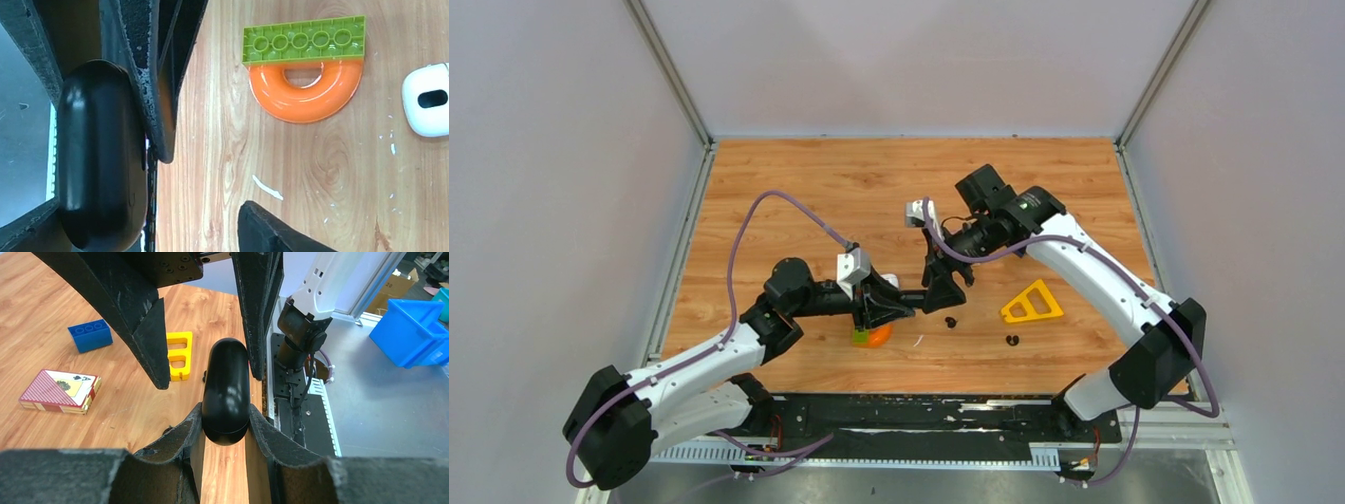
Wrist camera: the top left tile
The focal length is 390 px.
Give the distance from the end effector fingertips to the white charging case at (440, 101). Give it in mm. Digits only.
251
